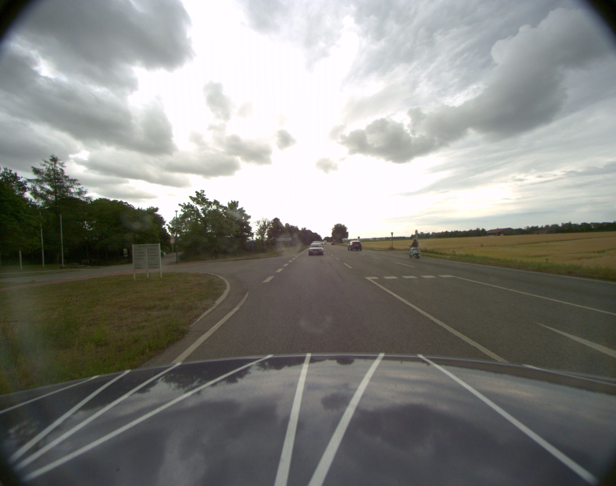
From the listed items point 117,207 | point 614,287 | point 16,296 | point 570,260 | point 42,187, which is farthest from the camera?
point 117,207

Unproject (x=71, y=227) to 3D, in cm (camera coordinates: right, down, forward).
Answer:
(-3367, -254, 3066)

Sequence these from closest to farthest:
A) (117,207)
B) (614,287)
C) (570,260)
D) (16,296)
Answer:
(614,287)
(16,296)
(570,260)
(117,207)

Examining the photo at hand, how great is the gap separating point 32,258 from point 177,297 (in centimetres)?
4505

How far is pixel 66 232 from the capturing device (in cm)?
3168

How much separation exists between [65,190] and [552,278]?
51829 mm

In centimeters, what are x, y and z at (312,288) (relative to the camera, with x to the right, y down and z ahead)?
(11, 156, 790)

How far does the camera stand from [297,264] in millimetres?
16262

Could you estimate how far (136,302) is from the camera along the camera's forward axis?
6339mm

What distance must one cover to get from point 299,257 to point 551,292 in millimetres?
19221

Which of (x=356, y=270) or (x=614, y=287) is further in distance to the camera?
(x=356, y=270)

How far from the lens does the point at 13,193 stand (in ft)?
65.6

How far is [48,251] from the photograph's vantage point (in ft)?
107

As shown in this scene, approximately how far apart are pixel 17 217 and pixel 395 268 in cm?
3327

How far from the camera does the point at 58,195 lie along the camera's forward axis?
3044 centimetres

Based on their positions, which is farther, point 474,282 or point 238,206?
point 238,206

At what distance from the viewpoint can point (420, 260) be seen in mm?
17136

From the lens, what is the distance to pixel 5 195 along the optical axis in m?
19.1

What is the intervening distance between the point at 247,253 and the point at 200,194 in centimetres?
1423

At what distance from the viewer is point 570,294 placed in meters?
6.23

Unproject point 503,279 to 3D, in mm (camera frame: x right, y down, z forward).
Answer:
(7678, 1362, 8524)

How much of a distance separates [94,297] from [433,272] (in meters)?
14.0

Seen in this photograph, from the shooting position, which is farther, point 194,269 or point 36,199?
point 36,199
